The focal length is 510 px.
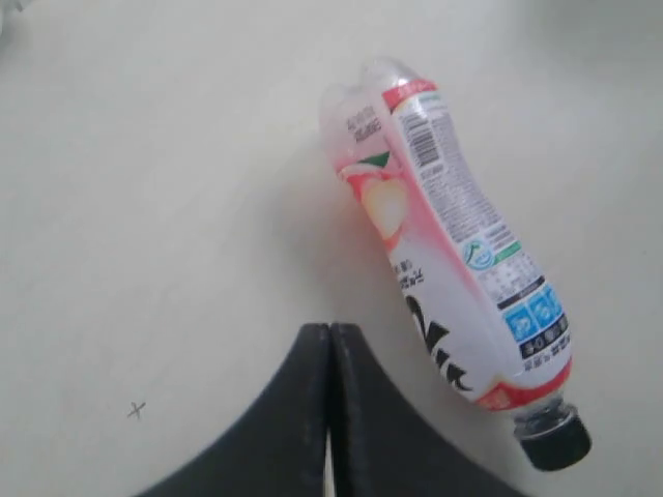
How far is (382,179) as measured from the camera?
0.242 m

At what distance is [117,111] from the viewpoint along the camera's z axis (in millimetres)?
290

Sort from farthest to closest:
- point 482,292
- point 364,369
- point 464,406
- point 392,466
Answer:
point 464,406
point 482,292
point 364,369
point 392,466

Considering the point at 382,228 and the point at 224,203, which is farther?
the point at 224,203

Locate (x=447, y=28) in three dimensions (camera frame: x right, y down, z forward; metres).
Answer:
(0.074, -0.125, 0.325)

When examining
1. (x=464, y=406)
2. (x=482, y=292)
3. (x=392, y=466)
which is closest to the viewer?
(x=392, y=466)

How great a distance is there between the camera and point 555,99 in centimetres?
32.3

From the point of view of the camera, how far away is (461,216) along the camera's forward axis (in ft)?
0.768

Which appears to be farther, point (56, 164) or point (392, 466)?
point (56, 164)

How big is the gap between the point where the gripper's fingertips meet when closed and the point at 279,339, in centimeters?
15.8

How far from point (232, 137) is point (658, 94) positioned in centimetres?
27.2

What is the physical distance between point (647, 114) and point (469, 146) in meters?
0.121

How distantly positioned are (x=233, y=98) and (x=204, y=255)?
9.4 cm

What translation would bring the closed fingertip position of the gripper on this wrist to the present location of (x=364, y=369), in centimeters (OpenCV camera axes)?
(0.5, -0.6, -2.6)

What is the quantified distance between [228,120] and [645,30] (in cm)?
28.0

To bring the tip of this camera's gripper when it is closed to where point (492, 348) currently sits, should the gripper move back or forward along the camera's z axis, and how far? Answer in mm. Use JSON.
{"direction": "forward", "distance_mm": 103}

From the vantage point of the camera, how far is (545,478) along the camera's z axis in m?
0.273

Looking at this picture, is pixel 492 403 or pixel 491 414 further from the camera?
pixel 491 414

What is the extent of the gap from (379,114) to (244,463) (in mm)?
193

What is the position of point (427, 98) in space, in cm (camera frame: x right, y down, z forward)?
(4.6, -6.0, 24.3)

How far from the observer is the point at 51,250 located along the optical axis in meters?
0.270

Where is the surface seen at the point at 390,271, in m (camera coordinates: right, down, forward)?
(0.034, 0.026, 0.288)

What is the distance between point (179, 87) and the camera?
297mm

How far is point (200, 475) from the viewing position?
0.061m

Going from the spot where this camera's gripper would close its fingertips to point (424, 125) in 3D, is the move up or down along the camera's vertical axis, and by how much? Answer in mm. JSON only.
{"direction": "up", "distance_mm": 78}

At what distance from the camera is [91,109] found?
0.289 m

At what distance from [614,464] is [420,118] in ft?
0.709
